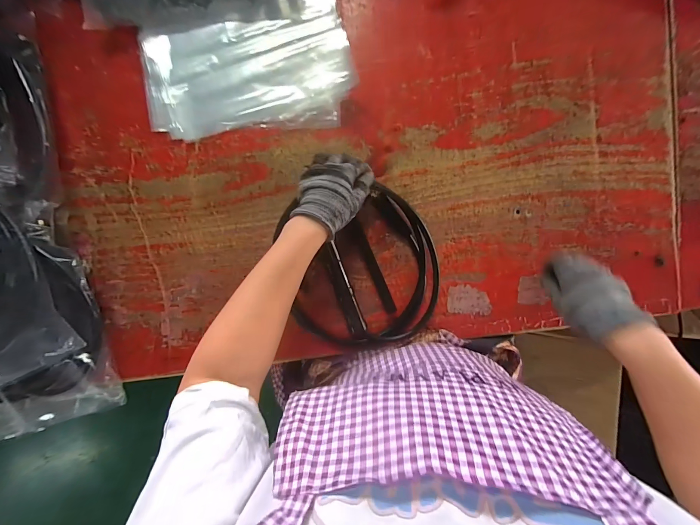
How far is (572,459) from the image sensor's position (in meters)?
0.215

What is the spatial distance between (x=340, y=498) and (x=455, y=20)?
1.868ft

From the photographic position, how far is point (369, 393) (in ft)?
0.881

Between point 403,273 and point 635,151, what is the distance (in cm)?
38.0

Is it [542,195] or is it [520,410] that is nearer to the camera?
[520,410]

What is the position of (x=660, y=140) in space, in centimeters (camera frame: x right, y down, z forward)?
(45.2, -17.8, 44.4)

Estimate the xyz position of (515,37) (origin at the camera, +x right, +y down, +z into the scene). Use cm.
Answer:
(23.7, -32.1, 43.6)

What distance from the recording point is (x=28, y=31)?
423 millimetres

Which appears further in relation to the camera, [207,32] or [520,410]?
[207,32]

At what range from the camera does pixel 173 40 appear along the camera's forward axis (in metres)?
0.421

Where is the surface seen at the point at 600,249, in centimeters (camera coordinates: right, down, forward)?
(37.1, -1.9, 45.2)

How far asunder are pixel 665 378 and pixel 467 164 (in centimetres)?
32.5

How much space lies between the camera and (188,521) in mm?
198

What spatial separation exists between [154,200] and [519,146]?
0.538 metres

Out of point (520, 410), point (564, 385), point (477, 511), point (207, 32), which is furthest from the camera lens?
point (564, 385)

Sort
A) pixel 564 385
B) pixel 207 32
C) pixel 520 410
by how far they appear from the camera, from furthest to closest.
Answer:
pixel 564 385, pixel 207 32, pixel 520 410

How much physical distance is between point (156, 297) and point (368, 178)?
35.2cm

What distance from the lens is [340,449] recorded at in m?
0.233

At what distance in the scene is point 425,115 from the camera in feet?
1.449

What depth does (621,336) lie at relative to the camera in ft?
1.045

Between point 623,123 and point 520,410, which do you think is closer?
point 520,410

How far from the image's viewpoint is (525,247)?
45.3 centimetres

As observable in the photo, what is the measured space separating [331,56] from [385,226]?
251mm
